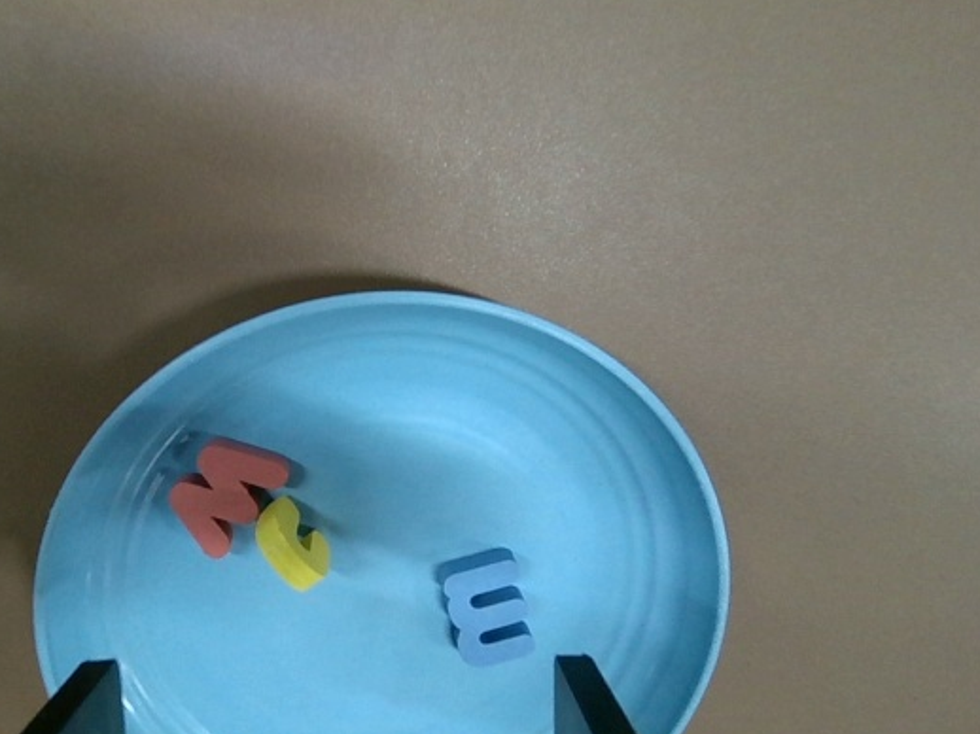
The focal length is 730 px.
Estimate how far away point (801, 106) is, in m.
0.195
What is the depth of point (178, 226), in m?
0.192
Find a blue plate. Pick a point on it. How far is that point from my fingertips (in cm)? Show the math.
Where the fingertips would meet: pixel (340, 666), depth ≈ 16.4 cm
Blue plate: pixel (449, 426), depth ≈ 21.0 cm
Forward = object depth - fingertip depth = 21.0 - 16.4 = 4.6 cm
Right of the fingertips ≈ 2.8 cm
Down from the fingertips ≈ -5.2 cm
Straight-line distance = √(forward² + right² + down²) = √(4.6² + 2.8² + (-5.2)²) = 7.5 cm
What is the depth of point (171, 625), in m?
0.220
